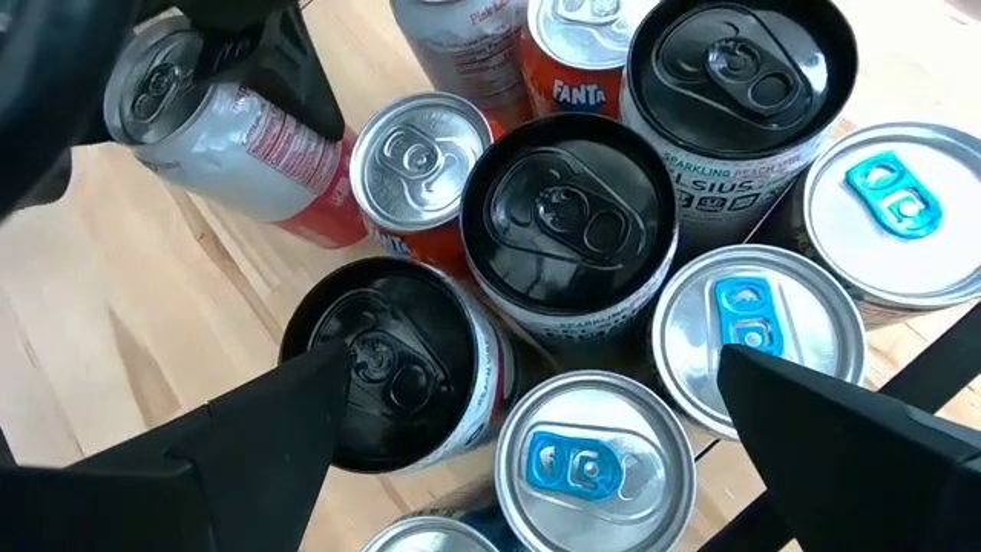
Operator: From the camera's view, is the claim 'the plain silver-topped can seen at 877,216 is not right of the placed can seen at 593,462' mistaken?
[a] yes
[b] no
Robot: a
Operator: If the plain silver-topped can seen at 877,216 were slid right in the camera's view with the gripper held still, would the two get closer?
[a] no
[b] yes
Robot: a
